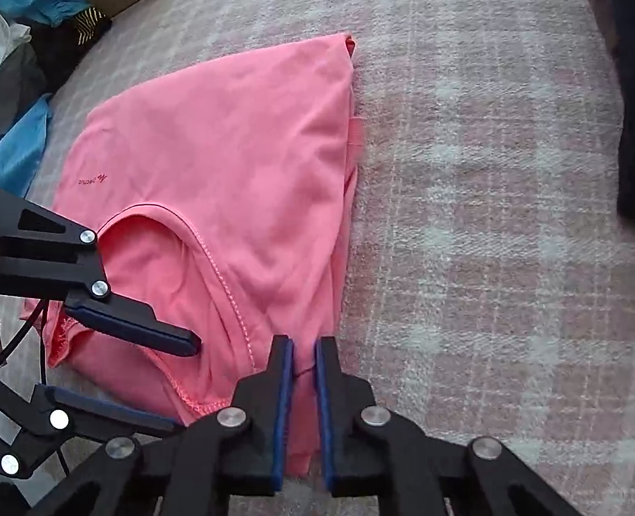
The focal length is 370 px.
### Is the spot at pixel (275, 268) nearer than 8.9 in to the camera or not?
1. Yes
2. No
1

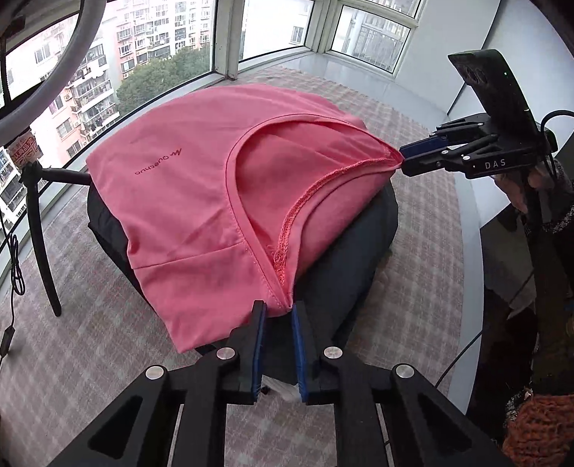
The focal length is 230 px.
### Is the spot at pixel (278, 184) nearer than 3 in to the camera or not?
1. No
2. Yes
1

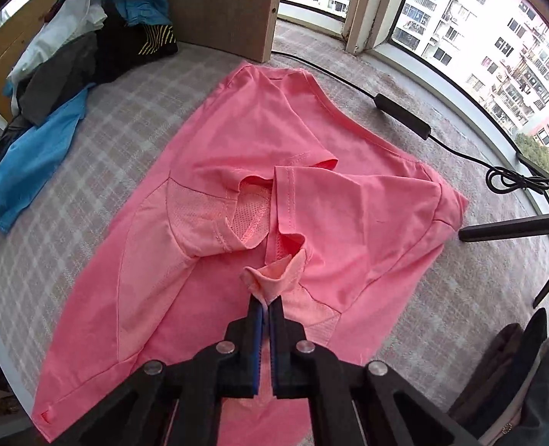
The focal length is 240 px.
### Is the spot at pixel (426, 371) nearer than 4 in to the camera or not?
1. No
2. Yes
1

